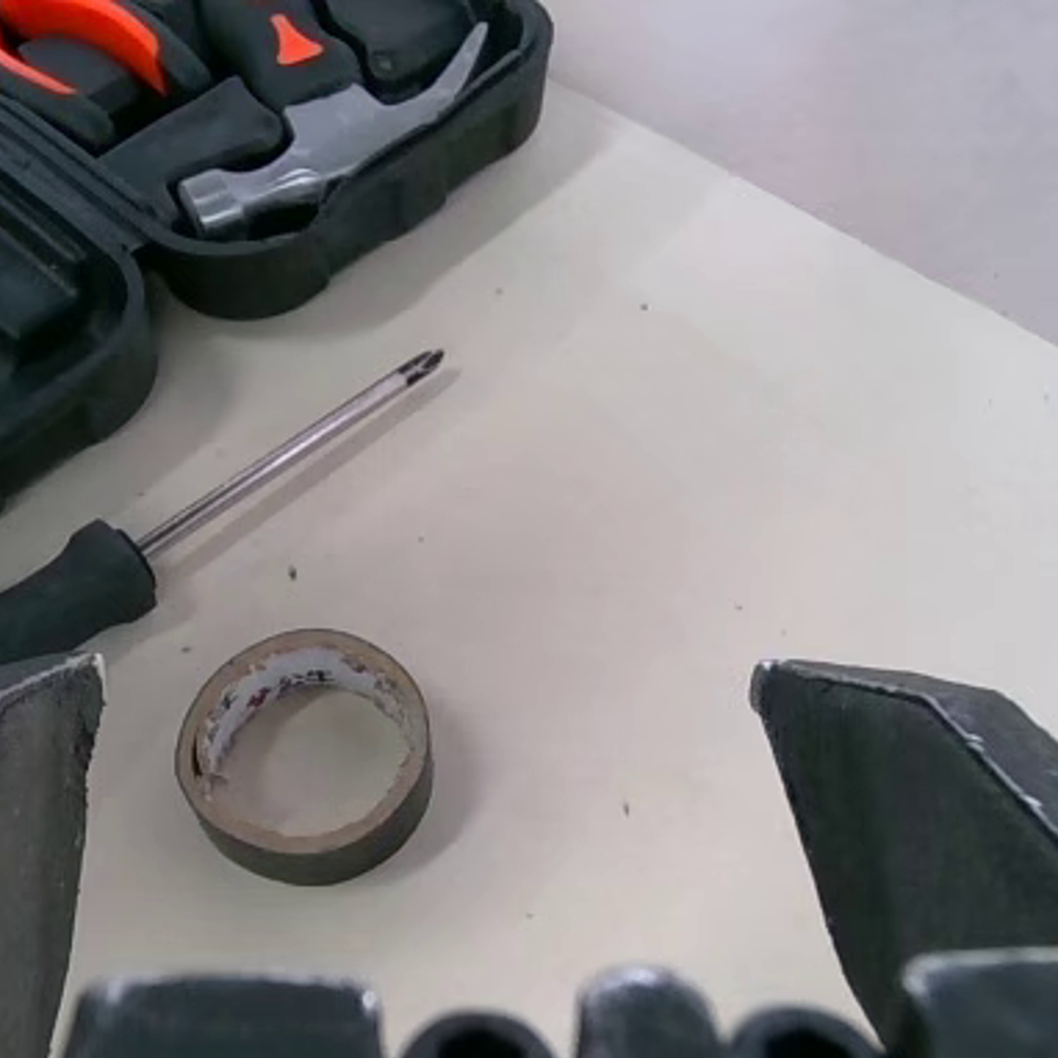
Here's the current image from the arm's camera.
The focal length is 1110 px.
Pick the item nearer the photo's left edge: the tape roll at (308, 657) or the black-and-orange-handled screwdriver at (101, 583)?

the black-and-orange-handled screwdriver

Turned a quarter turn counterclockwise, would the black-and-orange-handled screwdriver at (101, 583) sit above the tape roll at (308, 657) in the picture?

no

